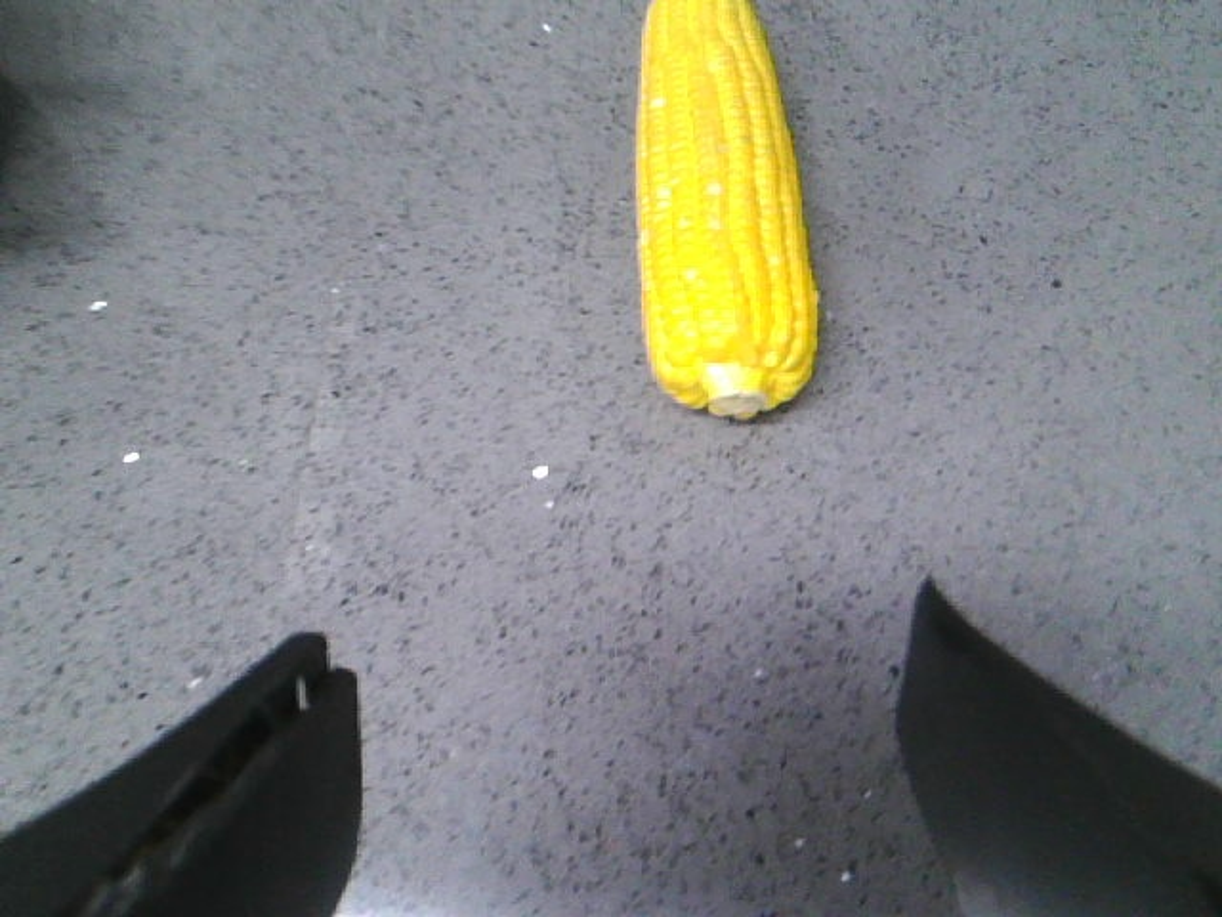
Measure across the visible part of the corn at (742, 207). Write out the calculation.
True size ~ 4.8 cm
Edges: (638, 213), (800, 204)
Size in pixels = sqrt((800 - 638)**2 + (213 - 204)**2) = 162 px
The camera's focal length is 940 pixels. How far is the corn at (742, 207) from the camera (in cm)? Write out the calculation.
Distance from the camera = focal length * true size / size in pixels = 940 * 4.8 / 162 = 27.9 cm
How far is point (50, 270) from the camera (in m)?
0.32
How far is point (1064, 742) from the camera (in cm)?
8.3
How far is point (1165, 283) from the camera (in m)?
0.31
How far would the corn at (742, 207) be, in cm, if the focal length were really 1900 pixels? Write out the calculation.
Distance from the camera = focal length * true size / size in pixels = 1900 * 4.8 / 162 = 56.3 cm
